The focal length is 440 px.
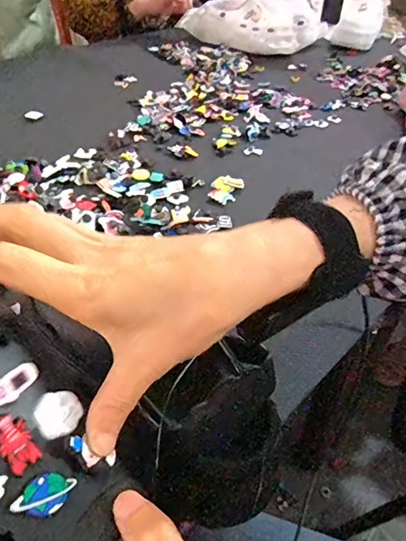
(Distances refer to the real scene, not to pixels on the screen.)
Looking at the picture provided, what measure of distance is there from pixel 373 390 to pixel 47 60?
98.4cm

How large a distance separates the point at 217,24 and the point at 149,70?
0.27 m

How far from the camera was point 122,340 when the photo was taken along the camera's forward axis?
216mm

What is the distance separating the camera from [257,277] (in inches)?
8.43

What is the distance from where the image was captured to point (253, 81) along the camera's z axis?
39.15 inches

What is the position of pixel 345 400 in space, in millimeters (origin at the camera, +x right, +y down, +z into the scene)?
(274, 249, 844)

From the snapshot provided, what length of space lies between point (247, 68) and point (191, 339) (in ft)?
3.29

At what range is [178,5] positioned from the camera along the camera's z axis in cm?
117.2

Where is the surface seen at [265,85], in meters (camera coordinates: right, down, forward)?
(0.138, -0.408, 0.978)

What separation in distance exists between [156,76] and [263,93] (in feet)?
0.80

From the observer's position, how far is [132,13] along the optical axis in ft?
3.94

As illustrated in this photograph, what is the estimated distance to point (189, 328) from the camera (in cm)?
20.9

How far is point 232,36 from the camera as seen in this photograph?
1145 millimetres

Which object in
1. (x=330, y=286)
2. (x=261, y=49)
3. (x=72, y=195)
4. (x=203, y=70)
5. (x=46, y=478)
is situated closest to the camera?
(x=46, y=478)

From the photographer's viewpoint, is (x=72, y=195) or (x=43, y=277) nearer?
(x=43, y=277)

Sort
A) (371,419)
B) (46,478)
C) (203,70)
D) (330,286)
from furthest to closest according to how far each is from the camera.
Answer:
1. (203,70)
2. (371,419)
3. (330,286)
4. (46,478)

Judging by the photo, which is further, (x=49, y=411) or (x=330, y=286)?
(x=330, y=286)

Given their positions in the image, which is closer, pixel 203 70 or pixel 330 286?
pixel 330 286

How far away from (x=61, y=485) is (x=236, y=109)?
796 millimetres

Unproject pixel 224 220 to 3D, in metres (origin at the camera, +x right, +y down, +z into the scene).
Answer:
(0.028, -0.065, 0.580)

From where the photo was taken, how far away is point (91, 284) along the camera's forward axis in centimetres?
20.9

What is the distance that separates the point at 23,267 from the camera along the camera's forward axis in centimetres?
20.4

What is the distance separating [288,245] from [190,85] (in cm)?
80.3
